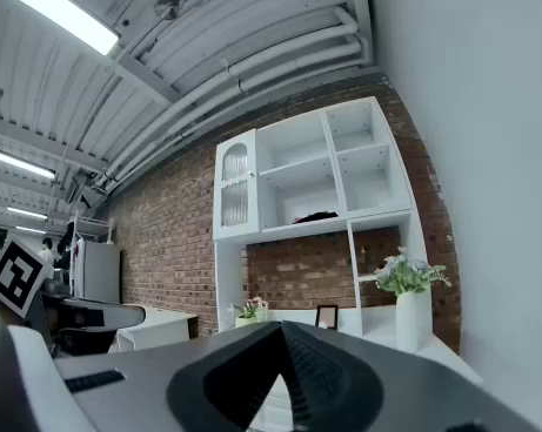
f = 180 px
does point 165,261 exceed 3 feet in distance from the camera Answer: Yes
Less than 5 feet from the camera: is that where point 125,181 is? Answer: No
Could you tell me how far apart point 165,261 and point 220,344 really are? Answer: 6.2 feet
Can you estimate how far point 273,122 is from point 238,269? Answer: 4.0 feet
